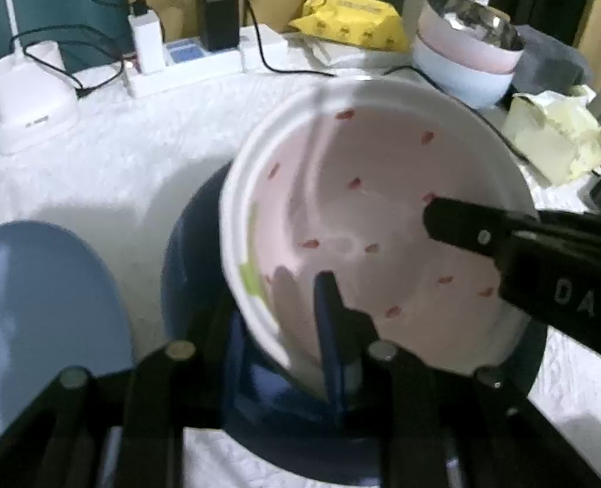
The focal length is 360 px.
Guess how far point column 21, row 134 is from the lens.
I'd estimate 266 mm.
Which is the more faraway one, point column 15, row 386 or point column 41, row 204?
The more distant is point column 41, row 204.
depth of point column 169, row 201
I'd estimate 252 mm.
